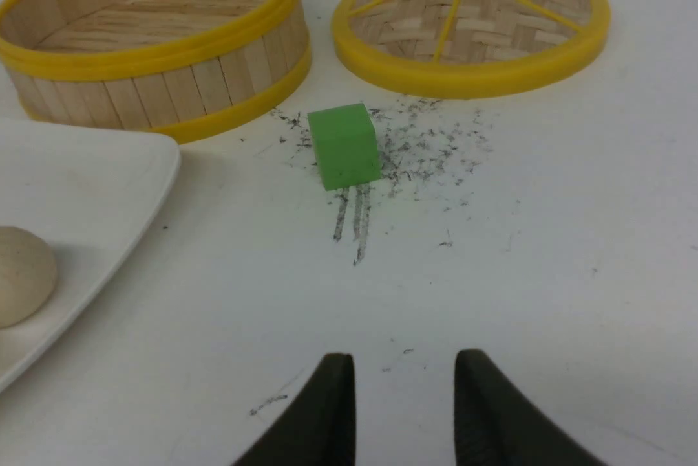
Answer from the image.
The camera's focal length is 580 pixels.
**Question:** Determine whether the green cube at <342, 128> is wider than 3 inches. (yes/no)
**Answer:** no

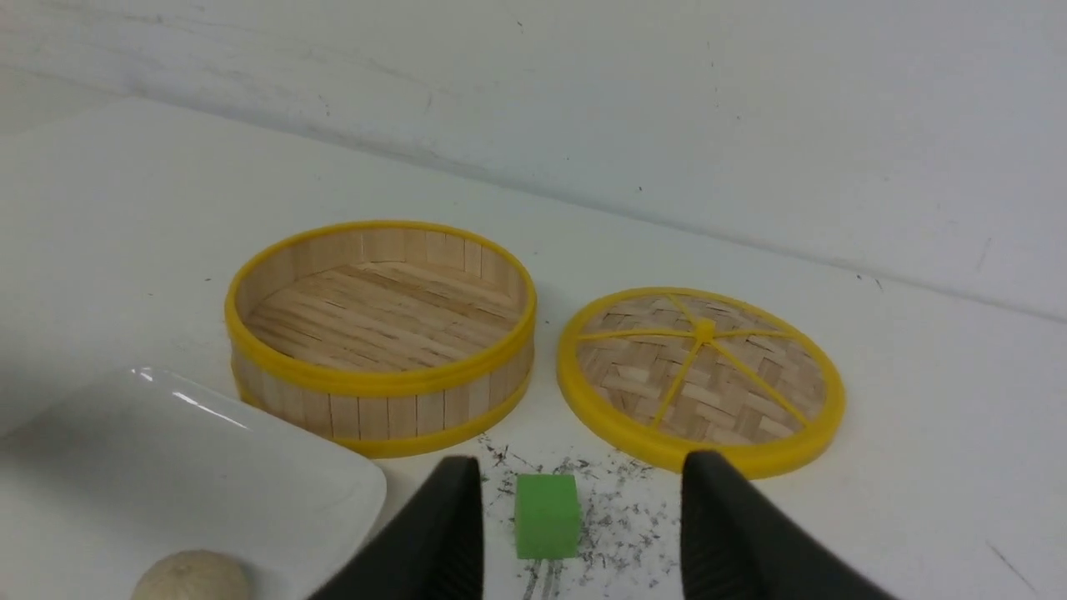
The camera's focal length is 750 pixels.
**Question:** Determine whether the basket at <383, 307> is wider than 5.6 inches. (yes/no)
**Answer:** yes

